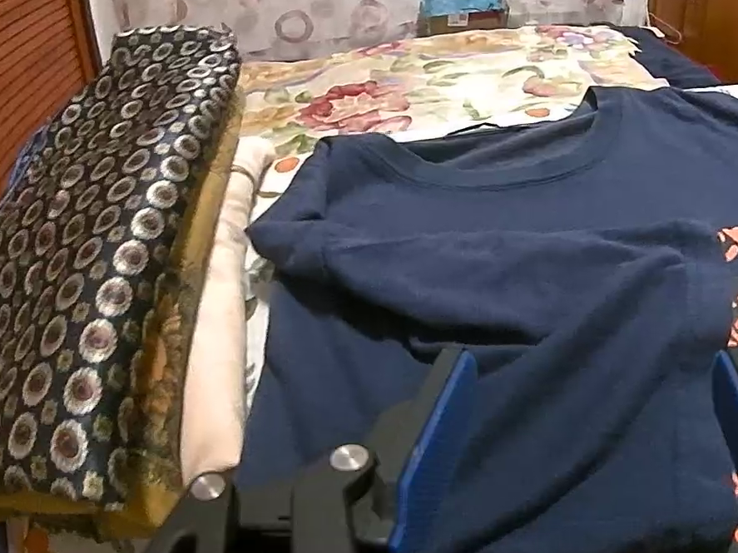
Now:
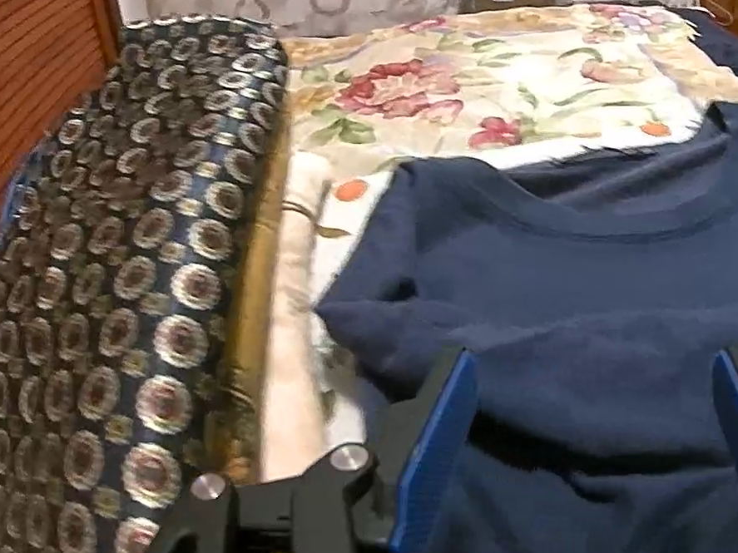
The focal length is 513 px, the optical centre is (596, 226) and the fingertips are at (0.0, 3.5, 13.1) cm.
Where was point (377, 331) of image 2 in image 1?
[286, 241]
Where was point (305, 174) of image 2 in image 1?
[251, 149]
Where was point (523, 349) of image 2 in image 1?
[386, 248]
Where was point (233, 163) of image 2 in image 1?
[194, 124]
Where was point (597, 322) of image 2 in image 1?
[453, 237]
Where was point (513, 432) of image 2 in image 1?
[366, 303]
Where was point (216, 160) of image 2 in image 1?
[183, 122]
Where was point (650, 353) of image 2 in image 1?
[487, 257]
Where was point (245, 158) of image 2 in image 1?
[203, 122]
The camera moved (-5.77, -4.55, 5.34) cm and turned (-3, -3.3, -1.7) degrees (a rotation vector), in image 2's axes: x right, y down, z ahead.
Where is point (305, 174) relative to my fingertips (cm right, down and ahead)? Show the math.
Same point in image 1: (251, 149)
Lens distortion: too large to triangulate
Estimated depth ≈ 23.5 cm
Right of the camera ≈ -15.1 cm
Down from the camera ≈ -2.7 cm
From the fingertips = (right, down, depth) - fingertips = (-15.1, -2.7, 23.5) - (0.0, 3.5, 13.1) = (-15.1, -6.2, 10.4) cm
Between the fingers? no
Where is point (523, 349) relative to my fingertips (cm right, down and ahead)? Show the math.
Same point in image 1: (386, 248)
Lens distortion: small
With the camera's turn undone = (386, 248) rotated by (3, 3.3, 1.7) degrees = (420, 215)
Disparity in y = 215 - 349 = -134 px
Pixels from centre = 215 - 226 = -11 px
Depth = (focal length * move down - pixels from centre * move ahead) / disparity = (513 * (-4.55) - (-11) * 5.34) / (-134) = (-2334.15 - (-58.74)) / (-134) = -2275.41 / (-134) = 17.0 cm
Right of the camera ≈ -2.5 cm
Down from the camera ≈ 4.2 cm
From the fingertips = (right, down, depth) - fingertips = (-2.5, 4.2, 17.0) - (0.0, 3.5, 13.1) = (-2.5, 0.7, 3.9) cm
Between the fingers? no
